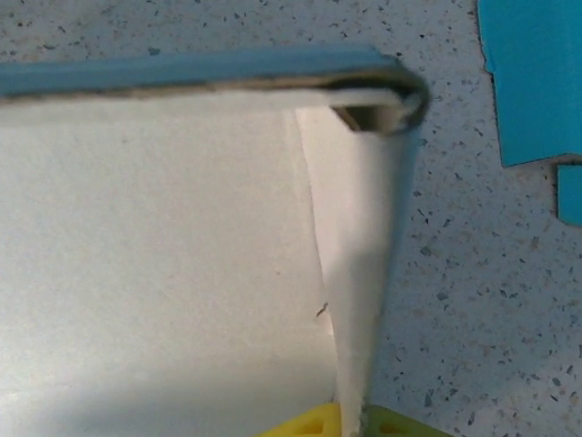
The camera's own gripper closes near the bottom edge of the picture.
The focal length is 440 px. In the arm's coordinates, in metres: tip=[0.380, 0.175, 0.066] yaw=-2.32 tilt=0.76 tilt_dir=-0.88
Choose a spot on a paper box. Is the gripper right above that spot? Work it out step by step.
Paper box: pixel (194, 211)
Where the gripper would land: (331, 419)
Offset right in the picture ≈ -0.044 m
Offset up in the picture ≈ 0.062 m
Picture right, in the arm's axes = (cos(yaw), sin(yaw)) = (cos(-2.32), sin(-2.32)) = (-0.681, -0.732)
Picture up, in the arm's axes = (-sin(yaw), cos(yaw)) = (0.732, -0.681)
Move = offset right · picture right + offset up · picture up = -0.044 · (-0.681, -0.732) + 0.062 · (0.732, -0.681) = (0.075, -0.010) m
New position = tip + move = (0.380, 0.175) + (0.075, -0.010) = (0.455, 0.165) m
Distance to move = √(0.075² + (-0.010)²) = 0.076 m
Lined up (within 0.02 m)? 0.076 ≥ 0.02, so no
